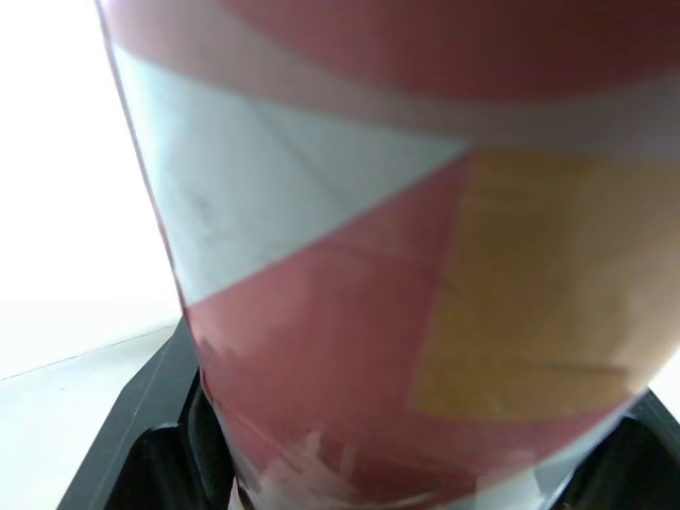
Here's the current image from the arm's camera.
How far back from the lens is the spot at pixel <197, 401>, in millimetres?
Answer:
Around 65 mm.
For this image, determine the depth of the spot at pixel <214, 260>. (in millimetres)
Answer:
63 mm or so.
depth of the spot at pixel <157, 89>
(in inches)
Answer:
2 in, roughly.
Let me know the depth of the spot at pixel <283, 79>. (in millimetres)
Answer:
Its depth is about 52 mm.
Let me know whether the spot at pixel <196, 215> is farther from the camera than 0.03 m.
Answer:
yes
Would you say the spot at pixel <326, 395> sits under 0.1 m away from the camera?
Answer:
yes
